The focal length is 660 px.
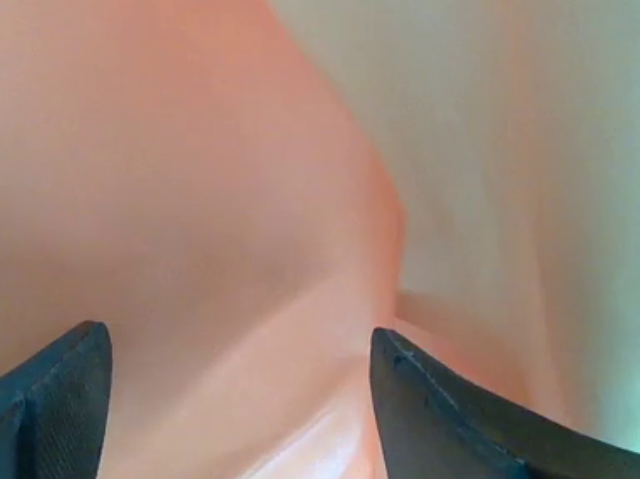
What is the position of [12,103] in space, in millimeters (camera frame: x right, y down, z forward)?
(-71, -32, 144)

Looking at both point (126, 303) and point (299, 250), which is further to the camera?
point (299, 250)

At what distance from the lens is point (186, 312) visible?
17.3 centimetres

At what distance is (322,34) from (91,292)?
95 millimetres

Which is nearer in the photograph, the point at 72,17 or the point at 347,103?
the point at 72,17

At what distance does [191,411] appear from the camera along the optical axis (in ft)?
0.58

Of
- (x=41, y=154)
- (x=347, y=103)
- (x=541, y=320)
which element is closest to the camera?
(x=41, y=154)

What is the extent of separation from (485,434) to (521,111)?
136 millimetres

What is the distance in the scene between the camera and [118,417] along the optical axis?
16.5 centimetres

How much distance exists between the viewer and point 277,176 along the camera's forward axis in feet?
0.60

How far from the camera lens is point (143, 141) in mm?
162

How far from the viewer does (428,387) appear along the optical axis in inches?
4.14

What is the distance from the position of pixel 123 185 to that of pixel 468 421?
0.343 ft

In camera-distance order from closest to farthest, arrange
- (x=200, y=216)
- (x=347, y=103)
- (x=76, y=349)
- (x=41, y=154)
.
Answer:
(x=76, y=349) → (x=41, y=154) → (x=200, y=216) → (x=347, y=103)

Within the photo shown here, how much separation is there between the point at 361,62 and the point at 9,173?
10.1 cm

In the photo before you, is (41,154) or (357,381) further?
(357,381)

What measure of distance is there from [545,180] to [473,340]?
0.05m

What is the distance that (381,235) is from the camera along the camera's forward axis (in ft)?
0.67

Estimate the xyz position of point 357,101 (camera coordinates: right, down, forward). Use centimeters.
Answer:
(1.0, -4.0, 19.3)

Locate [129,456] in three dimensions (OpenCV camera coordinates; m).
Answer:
(-0.051, 0.058, 0.169)

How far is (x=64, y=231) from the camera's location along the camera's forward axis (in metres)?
0.15

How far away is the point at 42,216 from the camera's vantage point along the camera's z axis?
0.492 ft
